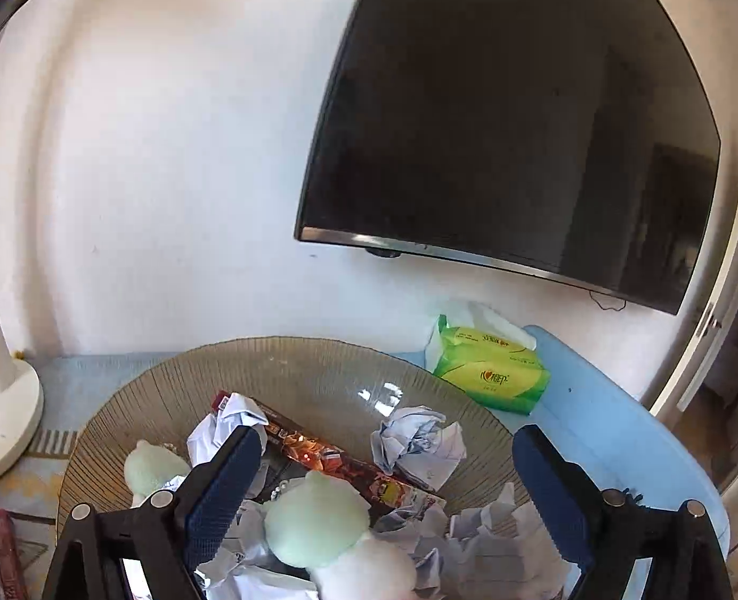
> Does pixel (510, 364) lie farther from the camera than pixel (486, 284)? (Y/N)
N
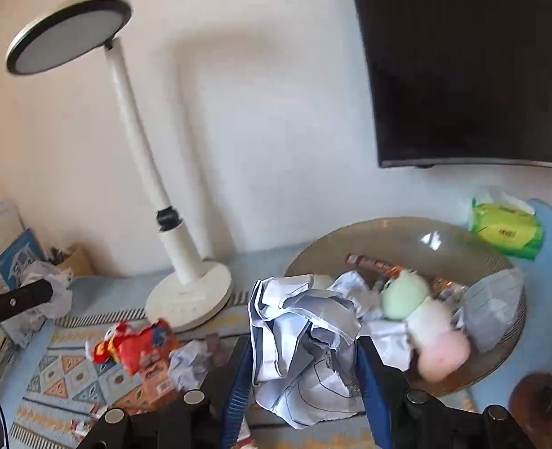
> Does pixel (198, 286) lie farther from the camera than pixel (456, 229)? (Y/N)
Y
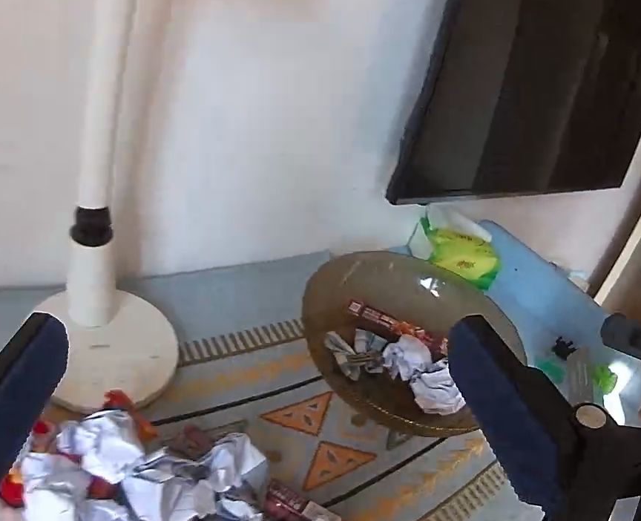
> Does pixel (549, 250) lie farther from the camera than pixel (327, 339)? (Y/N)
Y
